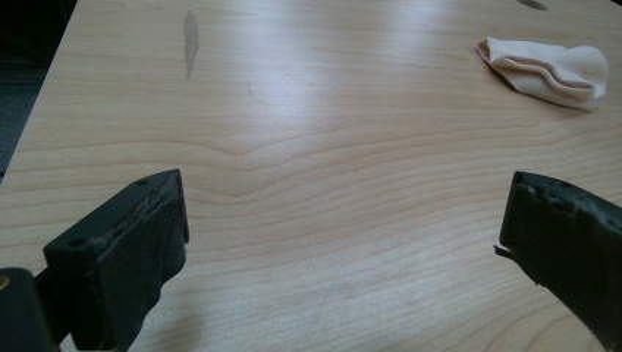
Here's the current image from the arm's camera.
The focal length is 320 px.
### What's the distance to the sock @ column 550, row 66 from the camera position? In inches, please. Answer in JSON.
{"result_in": 9.7}

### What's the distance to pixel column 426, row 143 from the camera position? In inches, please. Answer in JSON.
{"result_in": 7.5}

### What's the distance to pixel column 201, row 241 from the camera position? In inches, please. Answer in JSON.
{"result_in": 4.8}

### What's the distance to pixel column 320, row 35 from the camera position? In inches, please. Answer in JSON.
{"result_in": 10.2}

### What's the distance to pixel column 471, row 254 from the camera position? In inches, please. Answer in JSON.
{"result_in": 5.6}

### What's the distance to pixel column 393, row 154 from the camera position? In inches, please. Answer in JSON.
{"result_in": 7.0}

